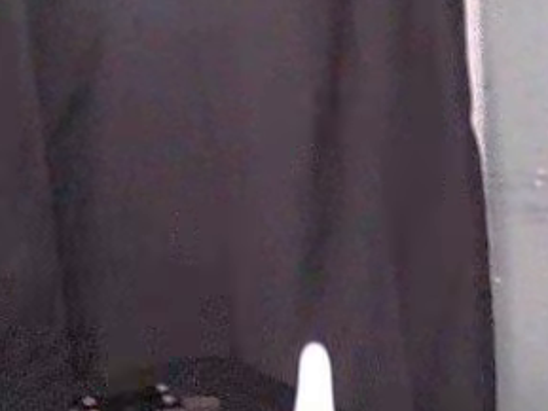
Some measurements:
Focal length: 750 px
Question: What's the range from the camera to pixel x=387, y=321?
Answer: Its depth is about 0.890 meters.

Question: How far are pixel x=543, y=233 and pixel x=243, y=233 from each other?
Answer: That's roughly 0.331 meters.

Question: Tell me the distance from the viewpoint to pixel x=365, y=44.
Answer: That's 0.844 meters.

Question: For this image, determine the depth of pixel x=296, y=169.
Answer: 0.850 meters or so.

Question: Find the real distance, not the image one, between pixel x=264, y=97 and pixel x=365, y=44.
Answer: Best guess: 0.131 meters.

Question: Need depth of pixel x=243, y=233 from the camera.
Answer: Maybe 0.848 meters.

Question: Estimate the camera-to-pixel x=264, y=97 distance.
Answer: Approximately 0.828 meters.

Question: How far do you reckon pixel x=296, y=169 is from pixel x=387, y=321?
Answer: 0.211 meters

